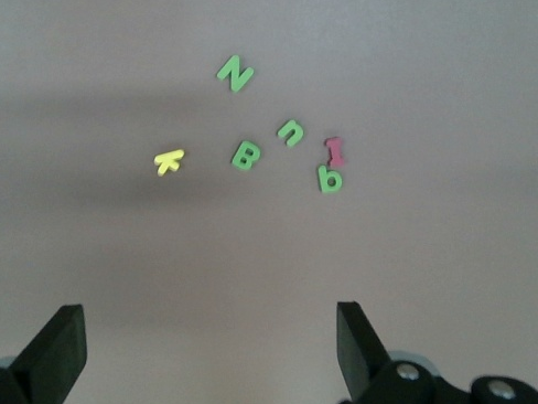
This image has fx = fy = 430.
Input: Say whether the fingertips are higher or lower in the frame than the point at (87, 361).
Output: The fingertips are higher in the frame.
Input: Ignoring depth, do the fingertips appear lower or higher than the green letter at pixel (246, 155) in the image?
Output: In the image, the fingertips appear lower than the green letter at pixel (246, 155).
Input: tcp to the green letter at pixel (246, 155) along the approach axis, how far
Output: 33.0 cm or so.
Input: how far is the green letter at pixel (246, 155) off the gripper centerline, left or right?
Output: It comes to 2.1 cm to the right.
